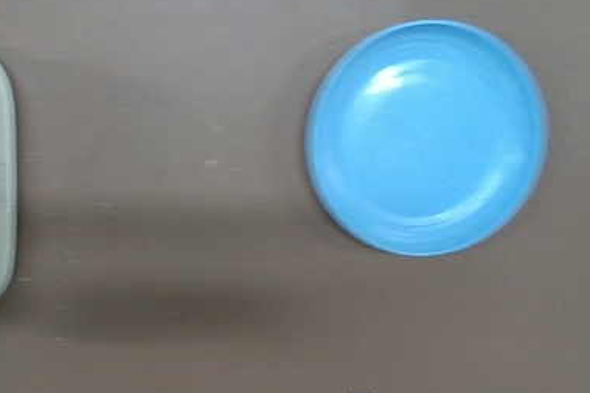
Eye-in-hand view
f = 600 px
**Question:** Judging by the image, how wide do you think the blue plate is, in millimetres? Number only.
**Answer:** 201

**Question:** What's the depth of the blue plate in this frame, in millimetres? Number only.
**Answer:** 518

